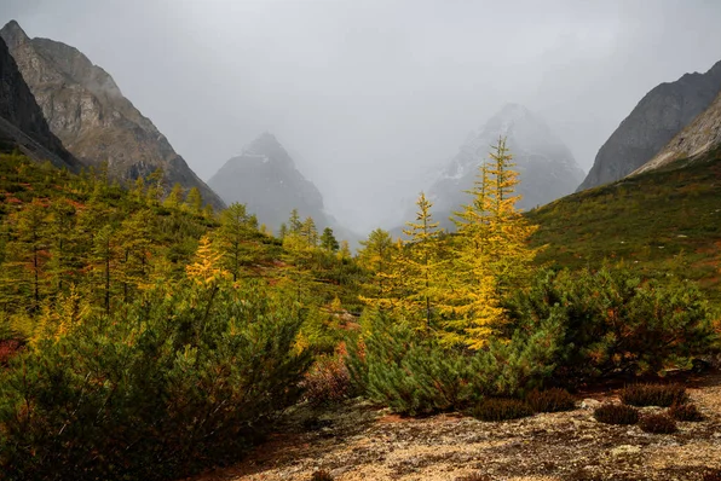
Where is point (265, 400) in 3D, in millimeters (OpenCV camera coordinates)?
(-1615, 2728, 6558)

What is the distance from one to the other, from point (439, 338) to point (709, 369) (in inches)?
236

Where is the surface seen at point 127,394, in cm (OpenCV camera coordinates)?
(-302, 200, 501)

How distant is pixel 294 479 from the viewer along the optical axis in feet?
16.6

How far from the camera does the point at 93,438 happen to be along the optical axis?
4778mm

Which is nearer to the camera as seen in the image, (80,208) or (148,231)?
(148,231)

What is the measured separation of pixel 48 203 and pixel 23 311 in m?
22.1

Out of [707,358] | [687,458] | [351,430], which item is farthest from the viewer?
[707,358]

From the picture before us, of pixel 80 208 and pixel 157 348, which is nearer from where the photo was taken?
pixel 157 348

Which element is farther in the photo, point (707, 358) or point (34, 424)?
point (707, 358)

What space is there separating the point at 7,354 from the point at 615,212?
61.2 metres

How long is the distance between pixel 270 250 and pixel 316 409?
26.5m

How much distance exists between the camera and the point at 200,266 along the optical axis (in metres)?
15.0

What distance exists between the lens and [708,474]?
344 centimetres

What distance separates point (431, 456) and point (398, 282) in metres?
9.73

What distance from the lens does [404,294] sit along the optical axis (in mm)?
14658

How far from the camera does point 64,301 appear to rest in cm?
1445

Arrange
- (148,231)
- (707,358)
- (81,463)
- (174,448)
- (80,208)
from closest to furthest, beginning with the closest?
1. (81,463)
2. (174,448)
3. (707,358)
4. (148,231)
5. (80,208)

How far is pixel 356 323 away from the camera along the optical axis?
23780 millimetres

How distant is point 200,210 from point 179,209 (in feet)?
32.1

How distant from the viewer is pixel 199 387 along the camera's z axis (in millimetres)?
5741

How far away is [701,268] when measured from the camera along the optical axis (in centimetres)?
2679

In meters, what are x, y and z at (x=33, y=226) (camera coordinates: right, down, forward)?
(-15.45, -0.65, 18.25)
